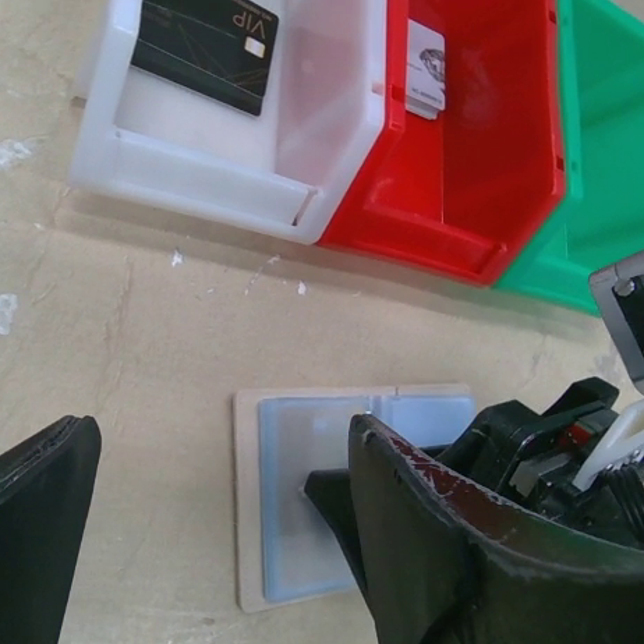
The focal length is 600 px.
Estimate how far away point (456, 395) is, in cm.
35.6
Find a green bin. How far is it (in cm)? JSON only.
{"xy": [622, 212], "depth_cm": 39.5}
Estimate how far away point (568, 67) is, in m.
0.33
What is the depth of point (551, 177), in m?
0.31
